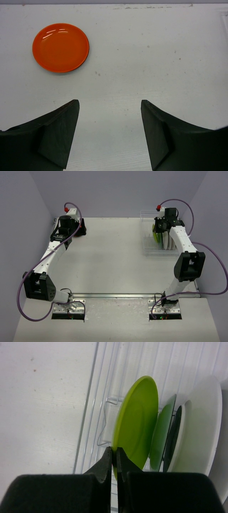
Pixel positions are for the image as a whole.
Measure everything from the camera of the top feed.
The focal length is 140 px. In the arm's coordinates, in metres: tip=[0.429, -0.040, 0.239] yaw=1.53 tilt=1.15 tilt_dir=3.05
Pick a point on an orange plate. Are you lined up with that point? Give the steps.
Orange plate: pixel (60, 47)
Spot straight below the gripper: (103, 115)
Gap right in the image ≈ -0.127 m
Gap up in the image ≈ 0.189 m
Image right, in the arm's axes = (cos(yaw), sin(yaw)) = (cos(1.53), sin(1.53)) = (0.041, 0.999)
Image up, in the arm's axes = (-sin(yaw), cos(yaw)) = (-0.999, 0.041)
Move = gap right × image right + gap up × image up = -0.127 × (0.041, 0.999) + 0.189 × (-0.999, 0.041) = (-0.194, -0.119) m
Target = tip + move = (0.429, -0.040) + (-0.194, -0.119) = (0.235, -0.159) m
Distance to move = √((-0.194)² + (-0.119)²) = 0.228 m
Lined up (within 0.02 m)? 0.228 ≥ 0.02, so no
